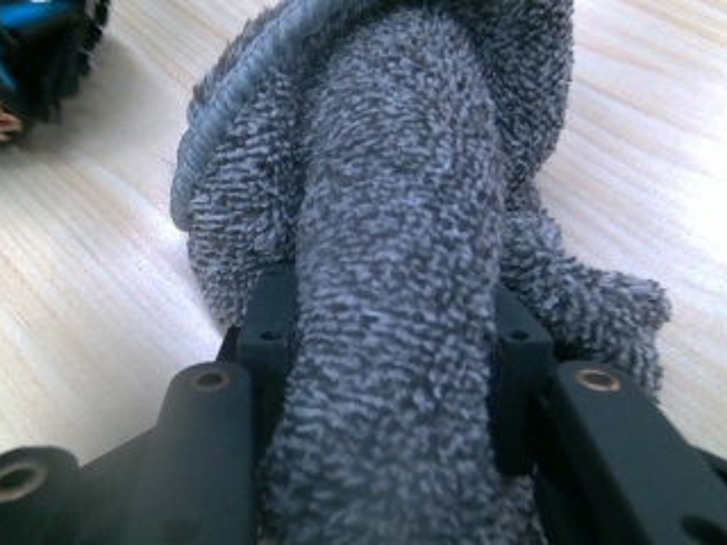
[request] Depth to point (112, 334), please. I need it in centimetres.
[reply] 11 cm
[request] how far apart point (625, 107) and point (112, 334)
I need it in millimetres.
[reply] 157 mm
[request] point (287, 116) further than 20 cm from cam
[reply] No
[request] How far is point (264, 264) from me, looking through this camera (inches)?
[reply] 4 in
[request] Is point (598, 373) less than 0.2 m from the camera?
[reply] Yes
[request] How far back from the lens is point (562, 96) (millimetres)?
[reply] 98 mm
